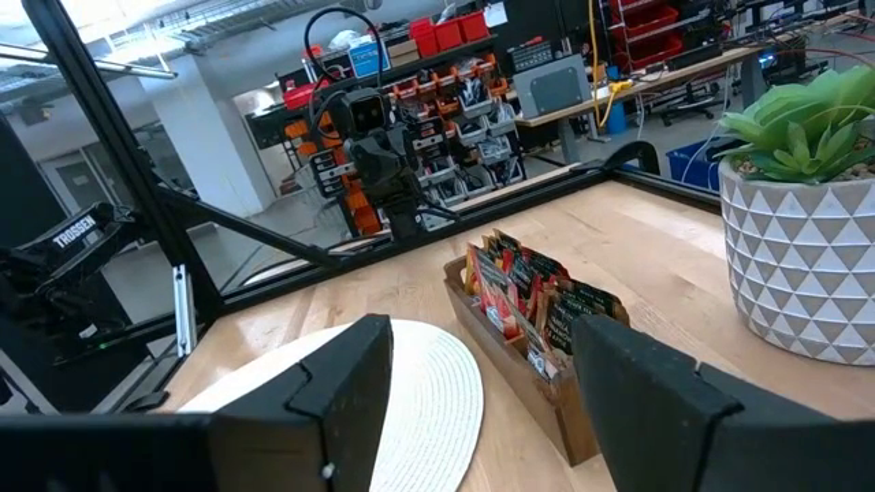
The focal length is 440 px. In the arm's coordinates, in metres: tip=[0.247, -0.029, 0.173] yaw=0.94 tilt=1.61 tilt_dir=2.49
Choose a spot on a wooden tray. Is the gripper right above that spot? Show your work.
Wooden tray: at (551, 401)
Going straight down, the gripper lands: below the picture
Error right in the picture: about 0.015 m
Error up in the picture: about 0.125 m
Picture right, in the arm's axes = (cos(yaw), sin(yaw)) = (cos(0.94), sin(0.94)) = (0.590, 0.808)
Picture up, in the arm's axes = (-sin(yaw), cos(yaw)) = (-0.808, 0.590)
Move = error right * picture right + error up * picture up = 0.015 * (0.590, 0.808) + 0.125 * (-0.808, 0.590) = (-0.092, 0.086) m
Target = tip + move = (0.247, -0.029) + (-0.092, 0.086) = (0.155, 0.057) m
Length of the move = sqrt((-0.092)^2 + 0.086^2) = 0.126 m
Lined up (within 0.02 m)? 0.126 >= 0.02, so no
